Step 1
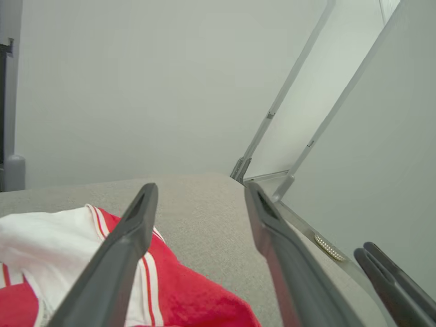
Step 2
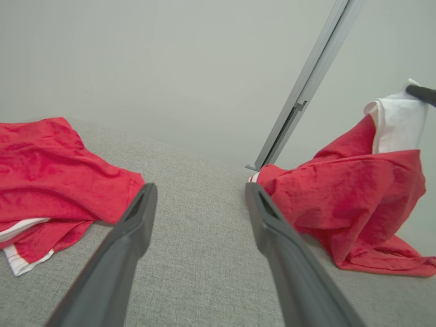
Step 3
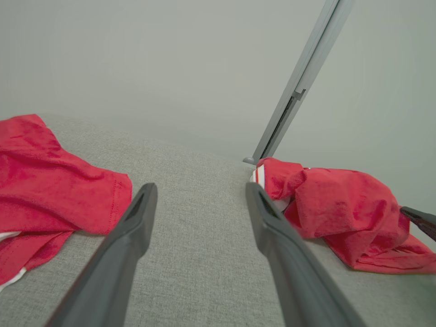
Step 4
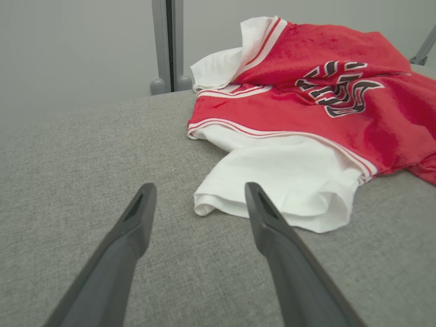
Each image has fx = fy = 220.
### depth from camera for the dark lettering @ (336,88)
24.4 cm

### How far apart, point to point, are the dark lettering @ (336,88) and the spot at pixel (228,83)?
12.8 cm

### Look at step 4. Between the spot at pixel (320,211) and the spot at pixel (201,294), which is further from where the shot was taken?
The spot at pixel (320,211)

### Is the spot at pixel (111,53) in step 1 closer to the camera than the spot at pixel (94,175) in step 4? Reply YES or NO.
NO

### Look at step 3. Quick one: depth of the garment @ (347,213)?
25.2 cm

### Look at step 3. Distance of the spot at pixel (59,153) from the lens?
19.6 cm

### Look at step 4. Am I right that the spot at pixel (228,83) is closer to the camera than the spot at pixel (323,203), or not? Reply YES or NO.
NO

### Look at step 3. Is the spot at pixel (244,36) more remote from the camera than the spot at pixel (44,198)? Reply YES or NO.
YES

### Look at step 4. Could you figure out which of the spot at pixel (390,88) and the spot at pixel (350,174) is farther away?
The spot at pixel (390,88)

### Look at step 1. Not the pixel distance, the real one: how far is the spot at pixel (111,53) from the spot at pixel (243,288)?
57.6 cm

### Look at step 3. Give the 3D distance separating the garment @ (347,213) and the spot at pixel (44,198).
29.6 cm

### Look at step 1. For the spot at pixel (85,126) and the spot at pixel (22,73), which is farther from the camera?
The spot at pixel (85,126)

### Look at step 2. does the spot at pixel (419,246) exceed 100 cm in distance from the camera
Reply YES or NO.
NO

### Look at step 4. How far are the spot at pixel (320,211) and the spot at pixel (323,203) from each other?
0.6 cm

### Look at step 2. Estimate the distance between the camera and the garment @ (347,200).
25.6 cm

